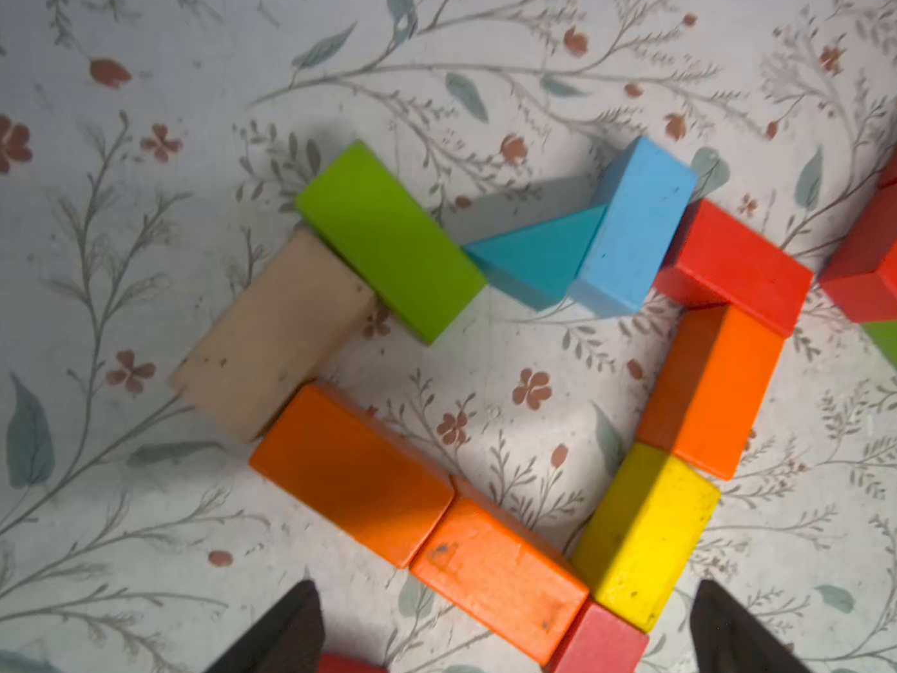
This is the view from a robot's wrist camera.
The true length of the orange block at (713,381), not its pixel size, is 5.9 centimetres.
